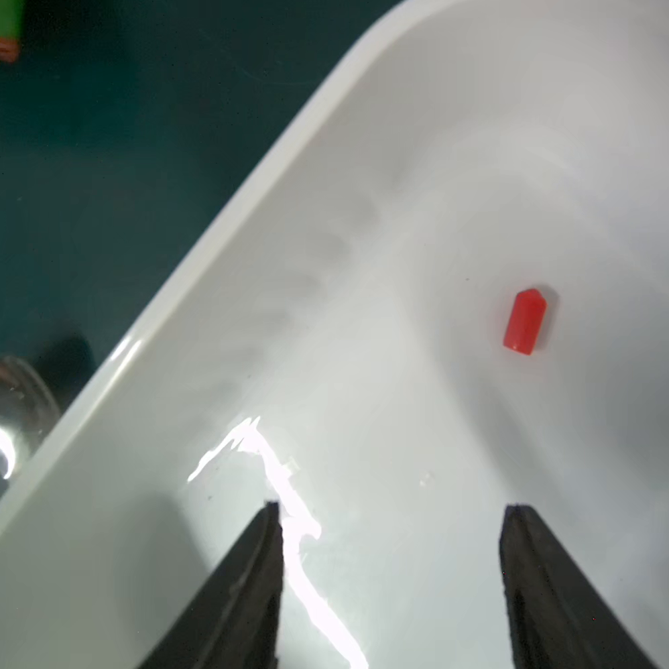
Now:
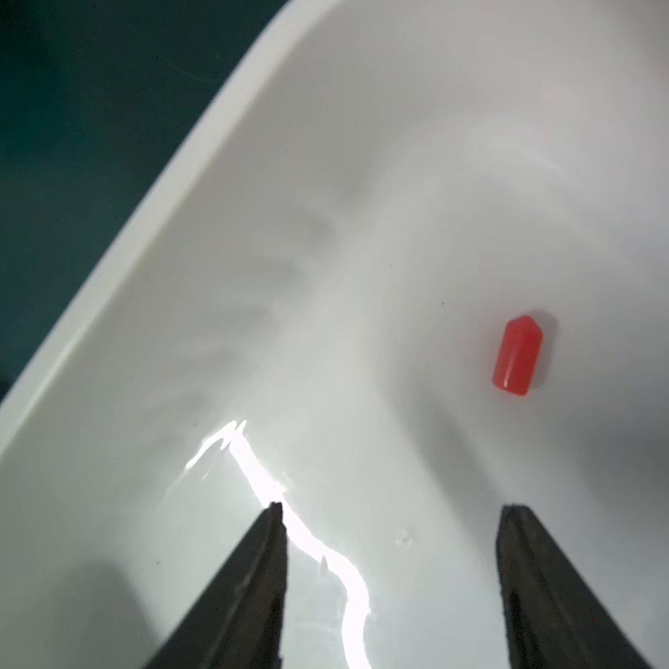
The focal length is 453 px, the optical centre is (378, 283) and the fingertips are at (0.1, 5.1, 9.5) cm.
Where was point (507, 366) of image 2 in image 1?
[515, 330]
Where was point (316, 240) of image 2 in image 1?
[363, 223]
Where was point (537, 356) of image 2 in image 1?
[541, 323]
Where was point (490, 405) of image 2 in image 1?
[505, 361]
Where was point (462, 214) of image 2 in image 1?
[485, 202]
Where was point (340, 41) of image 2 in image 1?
[401, 65]
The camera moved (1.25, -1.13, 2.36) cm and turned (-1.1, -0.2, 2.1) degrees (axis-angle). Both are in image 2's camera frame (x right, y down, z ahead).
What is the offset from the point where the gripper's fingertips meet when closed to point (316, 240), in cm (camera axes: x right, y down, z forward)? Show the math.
In image 1: (363, 223)
Lens distortion: small
Without the rotation = (363, 223) rotated by (1.1, 0.2, -2.1) degrees = (362, 215)
Parallax in x = 362 - 316 = 46 px
Pixels from centre = 362 - 378 = -16 px
Depth = (focal length * move right - pixels from centre * move ahead) / parallax = (453 * 1.25 - (-16) * 2.36) / 46 = (566.25 - (-37.76)) / 46 = 604.01 / 46 = 13.1 cm
Right of the camera = (x - centre x) * depth / focal length = (316 - 378) * 13.1 / 453 = -1.8 cm
Down from the camera = (y - centre y) * depth / focal length = (240 - 283) * 13.1 / 453 = -1.2 cm
Offset = (right, down, depth) - fingertips = (-1.8, -1.2, 13.1) - (0.1, 5.1, 9.5) = (-1.9, -6.3, 3.6) cm
Is that point where the fingertips would close? no
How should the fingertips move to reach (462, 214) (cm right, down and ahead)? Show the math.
In image 1: (485, 202)
Lens distortion: small, but non-square pixels can throw off triangulation
Estimated depth ≈ 13.5 cm
Right of the camera ≈ 2.5 cm
Down from the camera ≈ -1.9 cm
Offset = (right, down, depth) - fingertips = (2.5, -1.9, 13.5) - (0.1, 5.1, 9.5) = (2.4, -7.0, 4.0) cm
Is that point where the fingertips would close? no
